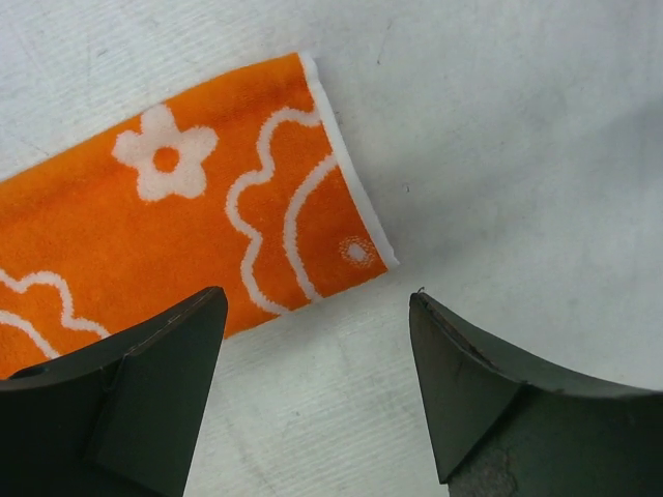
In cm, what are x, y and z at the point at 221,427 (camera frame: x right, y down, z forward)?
(-6.9, 11.1, 25.7)

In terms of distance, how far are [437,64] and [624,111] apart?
104 millimetres

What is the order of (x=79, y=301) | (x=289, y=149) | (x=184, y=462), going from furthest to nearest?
(x=79, y=301) → (x=289, y=149) → (x=184, y=462)

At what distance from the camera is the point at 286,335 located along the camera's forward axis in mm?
245

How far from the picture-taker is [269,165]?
0.21 meters

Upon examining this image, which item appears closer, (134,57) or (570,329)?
(134,57)

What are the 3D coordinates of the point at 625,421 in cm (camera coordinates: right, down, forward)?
(3.2, 1.8, 4.4)

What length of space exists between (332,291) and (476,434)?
0.15 meters

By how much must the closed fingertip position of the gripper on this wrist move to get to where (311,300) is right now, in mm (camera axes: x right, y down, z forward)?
(-5, 9, 76)

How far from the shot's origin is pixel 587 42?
21.0 cm

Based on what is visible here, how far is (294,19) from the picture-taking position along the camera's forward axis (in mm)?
210

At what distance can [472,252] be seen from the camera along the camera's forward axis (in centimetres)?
23.3

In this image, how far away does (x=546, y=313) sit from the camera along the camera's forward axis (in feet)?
0.79

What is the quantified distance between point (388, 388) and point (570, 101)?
19.2 centimetres

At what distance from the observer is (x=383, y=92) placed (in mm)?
216

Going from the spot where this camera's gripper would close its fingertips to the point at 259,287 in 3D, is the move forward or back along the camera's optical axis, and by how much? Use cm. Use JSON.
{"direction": "forward", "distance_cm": 7.6}

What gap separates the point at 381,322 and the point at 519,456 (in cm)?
17.9

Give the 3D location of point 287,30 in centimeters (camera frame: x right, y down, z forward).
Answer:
(-2.2, -11.6, 21.1)

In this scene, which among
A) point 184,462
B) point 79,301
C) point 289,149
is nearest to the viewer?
point 184,462

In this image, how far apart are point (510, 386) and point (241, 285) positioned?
17.8cm

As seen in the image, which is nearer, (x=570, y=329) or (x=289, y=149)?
(x=289, y=149)

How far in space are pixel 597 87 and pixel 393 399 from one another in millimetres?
209

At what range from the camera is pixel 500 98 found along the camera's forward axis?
0.708ft

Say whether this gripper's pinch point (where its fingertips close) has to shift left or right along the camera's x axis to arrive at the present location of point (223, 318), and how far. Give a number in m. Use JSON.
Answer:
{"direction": "left", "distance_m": 0.034}

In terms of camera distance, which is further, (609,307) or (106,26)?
(609,307)

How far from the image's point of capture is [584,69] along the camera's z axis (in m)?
0.21

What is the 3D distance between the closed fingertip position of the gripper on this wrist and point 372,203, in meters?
0.10
